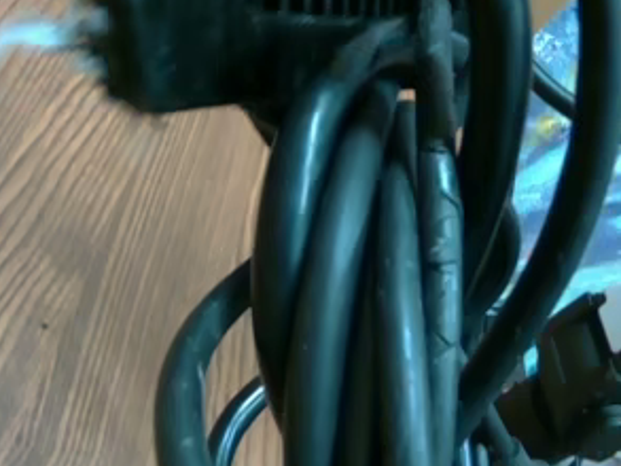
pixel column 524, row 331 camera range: 105 mm.
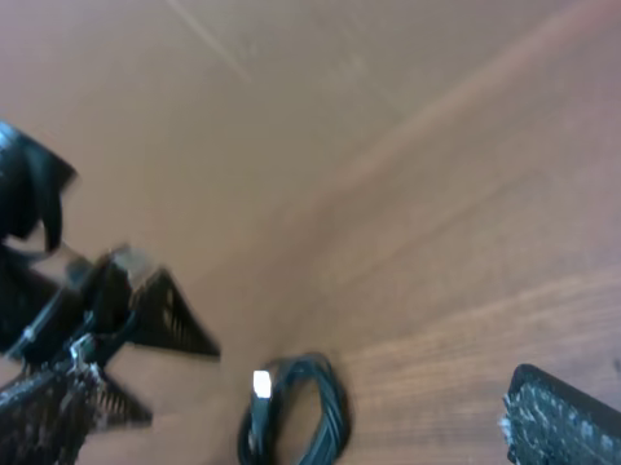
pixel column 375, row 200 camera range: 507 mm.
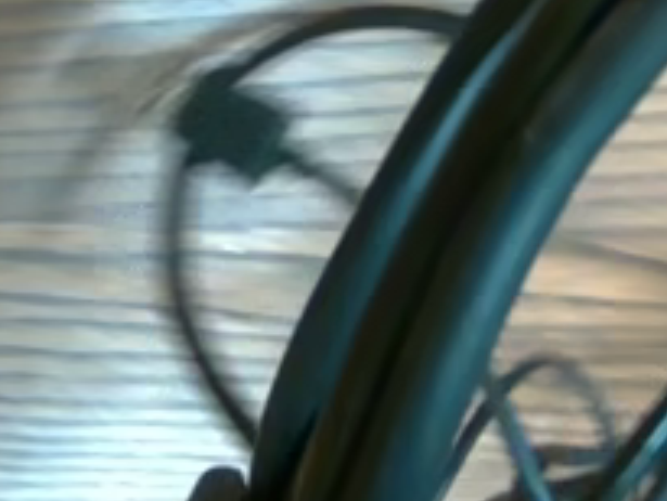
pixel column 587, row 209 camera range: 263 mm.
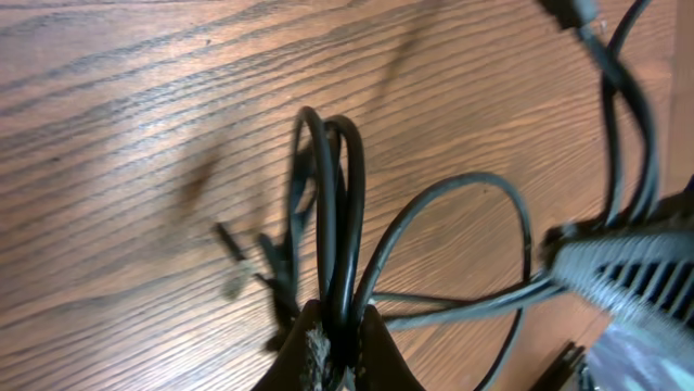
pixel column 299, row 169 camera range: 229 mm.
